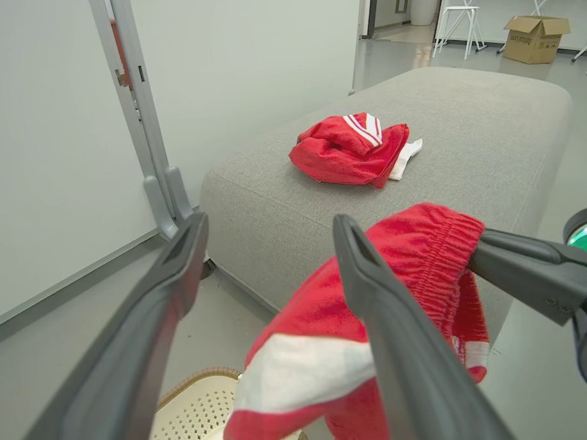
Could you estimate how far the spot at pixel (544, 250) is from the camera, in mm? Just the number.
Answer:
166
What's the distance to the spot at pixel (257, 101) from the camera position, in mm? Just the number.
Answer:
998
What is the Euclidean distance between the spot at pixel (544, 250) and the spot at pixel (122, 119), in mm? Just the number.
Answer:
775
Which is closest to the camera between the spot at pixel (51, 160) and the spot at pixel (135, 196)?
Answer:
spot at pixel (51, 160)
